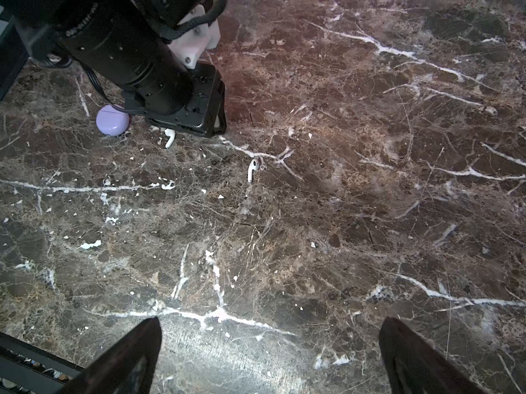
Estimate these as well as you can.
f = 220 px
Please report the left/right offset of the white stemmed earbud at (x=254, y=164) from the gripper. Give it in mm. A rough figure will do. Left: 17 millimeters
How far ahead of the fingertips is the white stemmed earbud at (x=254, y=164), measured along the gripper's pointing direction? Give it in mm. A rough figure will do. About 260 millimeters
